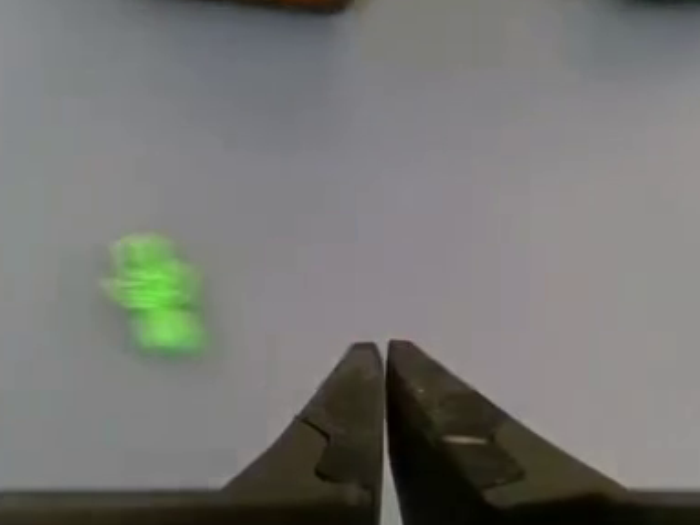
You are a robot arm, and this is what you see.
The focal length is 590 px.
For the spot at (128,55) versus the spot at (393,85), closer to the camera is the spot at (128,55).
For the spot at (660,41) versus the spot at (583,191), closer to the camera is the spot at (583,191).
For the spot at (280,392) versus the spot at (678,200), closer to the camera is the spot at (280,392).
